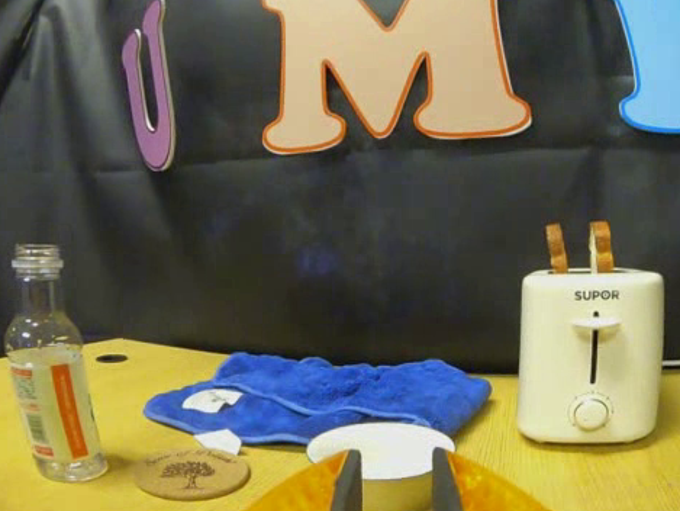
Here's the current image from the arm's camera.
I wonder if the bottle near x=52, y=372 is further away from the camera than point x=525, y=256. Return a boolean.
False
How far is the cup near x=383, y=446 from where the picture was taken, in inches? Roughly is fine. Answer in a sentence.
Looking through the camera, the cup near x=383, y=446 is about 11in away.
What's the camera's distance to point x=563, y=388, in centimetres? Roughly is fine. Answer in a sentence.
The distance between the lens and point x=563, y=388 is 34cm.
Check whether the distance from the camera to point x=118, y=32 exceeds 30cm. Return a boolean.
True
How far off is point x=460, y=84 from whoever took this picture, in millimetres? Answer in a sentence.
Point x=460, y=84 lies at roughly 562mm from the camera.
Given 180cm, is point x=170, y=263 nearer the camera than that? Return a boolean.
True
